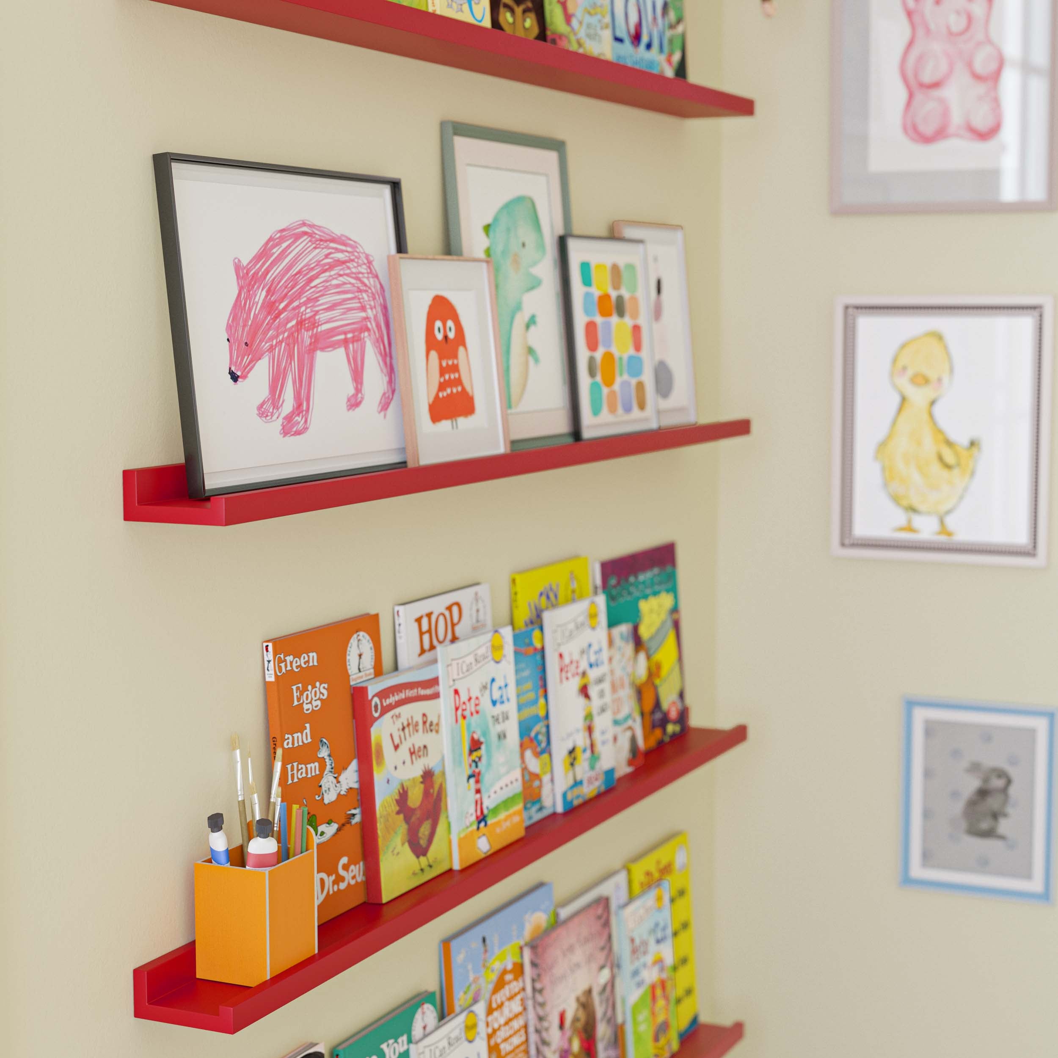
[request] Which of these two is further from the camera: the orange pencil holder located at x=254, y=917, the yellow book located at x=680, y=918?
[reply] yellow book
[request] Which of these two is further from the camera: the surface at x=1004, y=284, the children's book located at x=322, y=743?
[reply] surface at x=1004, y=284
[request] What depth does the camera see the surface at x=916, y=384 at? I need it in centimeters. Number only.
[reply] 210.5
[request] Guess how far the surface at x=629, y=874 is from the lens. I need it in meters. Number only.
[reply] 2.027
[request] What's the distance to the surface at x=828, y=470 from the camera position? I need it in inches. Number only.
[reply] 85.3
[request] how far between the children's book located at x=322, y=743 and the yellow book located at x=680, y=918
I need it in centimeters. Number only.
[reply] 76.4
